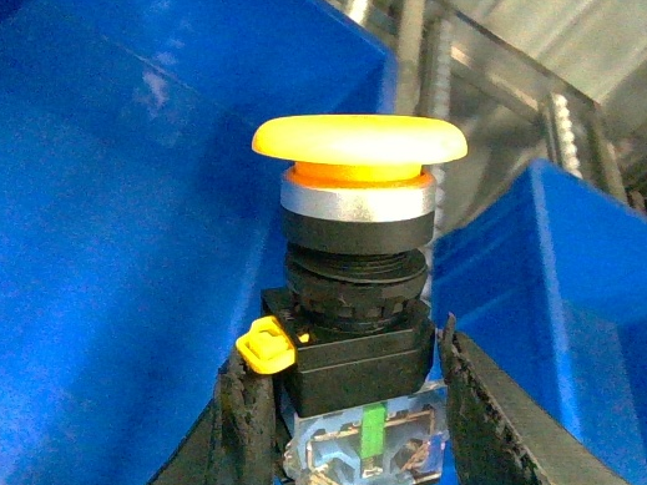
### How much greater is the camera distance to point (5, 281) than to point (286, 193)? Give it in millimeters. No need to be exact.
about 241 millimeters

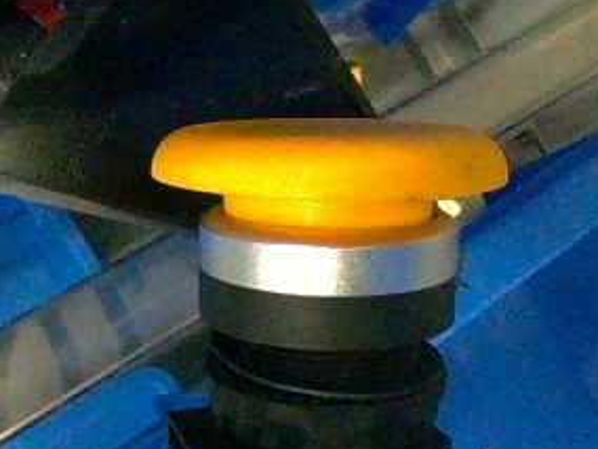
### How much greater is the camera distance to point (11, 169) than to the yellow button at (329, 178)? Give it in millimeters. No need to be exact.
about 32 millimeters

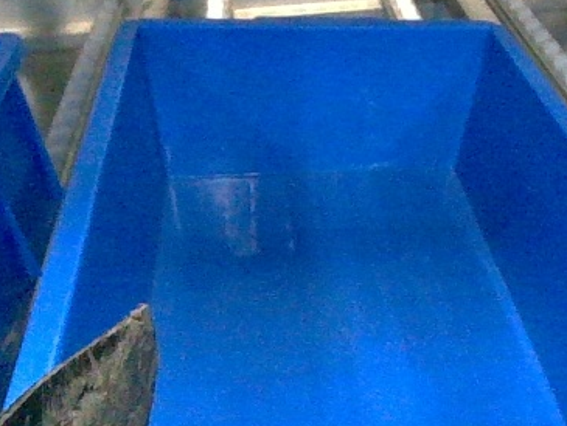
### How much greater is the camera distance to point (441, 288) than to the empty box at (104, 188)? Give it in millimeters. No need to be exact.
about 125 millimeters

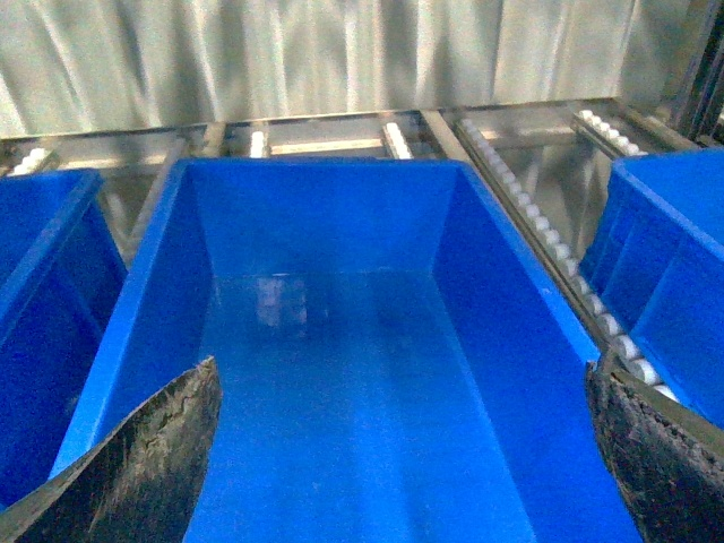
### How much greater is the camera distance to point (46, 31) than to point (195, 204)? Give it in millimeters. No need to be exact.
about 327 millimeters

